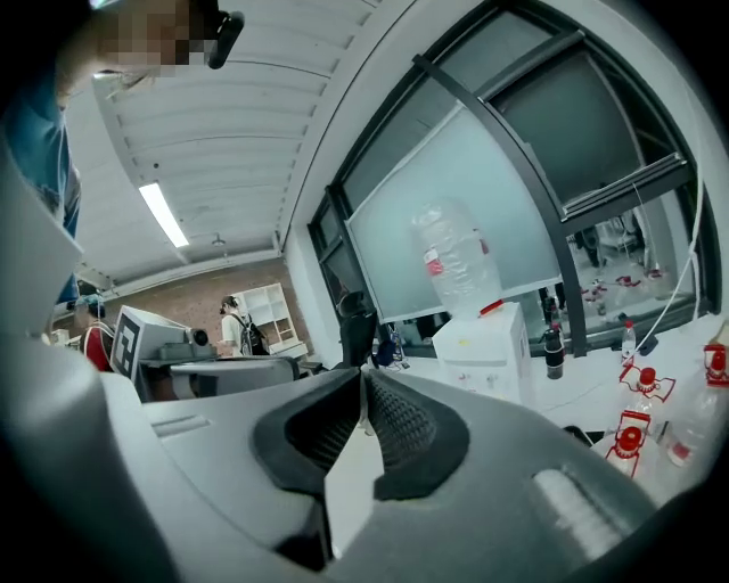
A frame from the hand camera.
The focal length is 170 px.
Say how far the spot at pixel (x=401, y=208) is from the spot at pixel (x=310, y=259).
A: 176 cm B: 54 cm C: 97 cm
A
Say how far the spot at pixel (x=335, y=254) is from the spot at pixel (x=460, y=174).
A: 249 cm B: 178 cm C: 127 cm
B
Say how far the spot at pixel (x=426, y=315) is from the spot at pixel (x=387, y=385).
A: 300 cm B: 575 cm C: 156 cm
C
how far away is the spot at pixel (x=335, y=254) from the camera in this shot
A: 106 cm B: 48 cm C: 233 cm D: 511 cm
C
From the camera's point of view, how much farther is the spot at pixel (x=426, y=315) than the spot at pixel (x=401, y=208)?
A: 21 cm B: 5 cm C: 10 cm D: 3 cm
A
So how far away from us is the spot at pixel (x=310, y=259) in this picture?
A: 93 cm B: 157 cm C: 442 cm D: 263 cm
D
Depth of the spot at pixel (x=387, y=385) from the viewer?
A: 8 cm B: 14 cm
A
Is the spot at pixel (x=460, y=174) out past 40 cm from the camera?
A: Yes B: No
A
